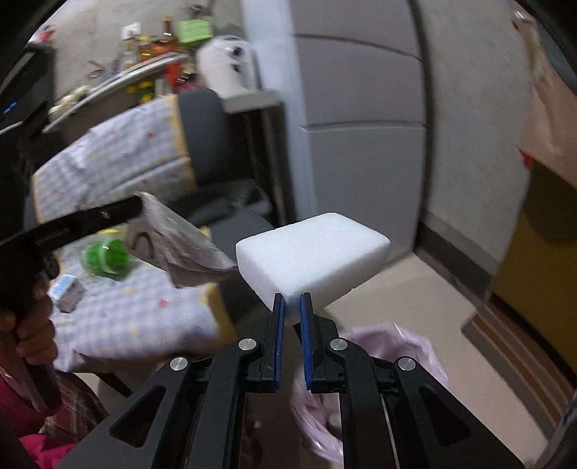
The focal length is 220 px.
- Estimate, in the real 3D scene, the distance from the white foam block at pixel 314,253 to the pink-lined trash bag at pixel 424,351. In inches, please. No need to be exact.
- Looks like 14 in.
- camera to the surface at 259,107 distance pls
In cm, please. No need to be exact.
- That's 58 cm.
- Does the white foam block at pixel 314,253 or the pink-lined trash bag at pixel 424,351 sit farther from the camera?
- Probably the pink-lined trash bag.
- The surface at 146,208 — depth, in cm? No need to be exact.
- 16 cm or so.
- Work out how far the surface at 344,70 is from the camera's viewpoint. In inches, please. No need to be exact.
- Its depth is about 18 in.
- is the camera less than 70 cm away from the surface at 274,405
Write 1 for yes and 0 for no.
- 1
